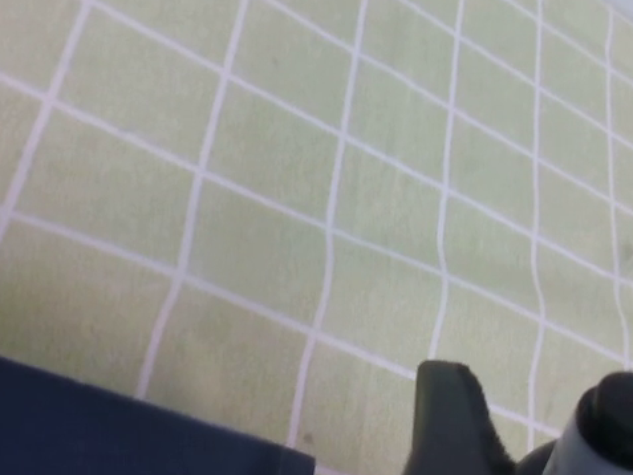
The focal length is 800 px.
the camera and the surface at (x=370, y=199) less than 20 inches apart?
Yes.
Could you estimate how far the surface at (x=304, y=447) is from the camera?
9.2 inches.
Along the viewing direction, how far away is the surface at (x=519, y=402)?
11.3 inches.
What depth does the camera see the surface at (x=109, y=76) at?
9.7 inches.
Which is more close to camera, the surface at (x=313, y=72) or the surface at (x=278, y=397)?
The surface at (x=278, y=397).
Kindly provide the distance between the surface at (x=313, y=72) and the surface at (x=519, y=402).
5.5 inches.
